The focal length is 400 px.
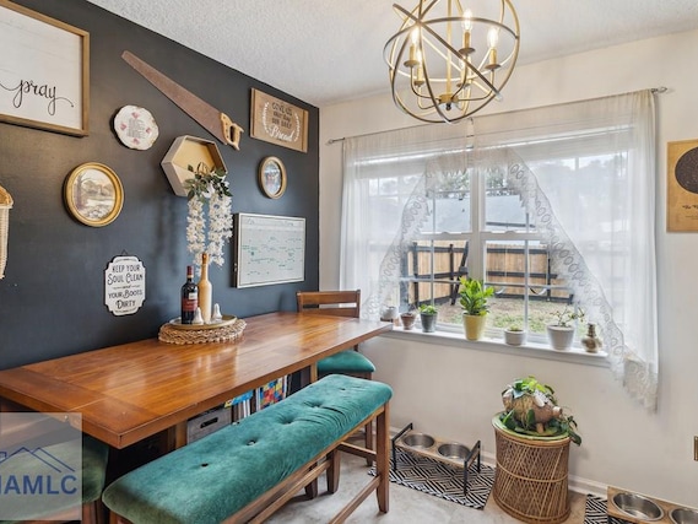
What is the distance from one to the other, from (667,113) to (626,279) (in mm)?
869

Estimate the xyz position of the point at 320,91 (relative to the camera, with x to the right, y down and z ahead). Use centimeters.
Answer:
(-20, -122, 285)

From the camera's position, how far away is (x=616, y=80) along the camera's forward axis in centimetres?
209

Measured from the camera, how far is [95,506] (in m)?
1.34

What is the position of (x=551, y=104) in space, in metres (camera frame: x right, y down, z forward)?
(1.17, -0.91, 2.25)

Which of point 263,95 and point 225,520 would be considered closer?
point 225,520

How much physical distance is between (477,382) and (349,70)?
2.13 m

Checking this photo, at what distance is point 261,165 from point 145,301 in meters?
1.15

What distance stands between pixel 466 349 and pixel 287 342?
1.22m

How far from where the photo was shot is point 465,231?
8.63 ft

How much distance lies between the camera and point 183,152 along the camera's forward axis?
2160 millimetres

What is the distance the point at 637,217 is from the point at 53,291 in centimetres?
279

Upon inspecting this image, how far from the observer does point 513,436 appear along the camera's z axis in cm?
198

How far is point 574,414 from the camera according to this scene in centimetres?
220

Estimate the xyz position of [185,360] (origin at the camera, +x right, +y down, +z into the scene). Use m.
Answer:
(-0.67, 0.40, 1.66)

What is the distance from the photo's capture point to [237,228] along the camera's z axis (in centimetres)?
255

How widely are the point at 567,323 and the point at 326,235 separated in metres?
1.81

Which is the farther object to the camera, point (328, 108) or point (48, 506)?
point (328, 108)

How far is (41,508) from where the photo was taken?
1.17 meters

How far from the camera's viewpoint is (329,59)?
2.37 metres

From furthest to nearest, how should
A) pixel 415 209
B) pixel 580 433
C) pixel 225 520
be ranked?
1. pixel 415 209
2. pixel 580 433
3. pixel 225 520

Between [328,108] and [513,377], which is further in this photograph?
[328,108]

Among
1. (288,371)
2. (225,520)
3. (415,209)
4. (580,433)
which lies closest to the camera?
(225,520)
